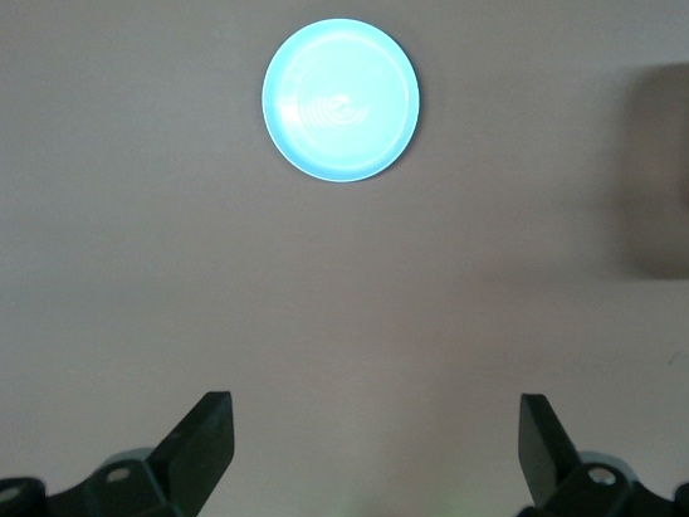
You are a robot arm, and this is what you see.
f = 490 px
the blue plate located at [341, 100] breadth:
18.7 centimetres
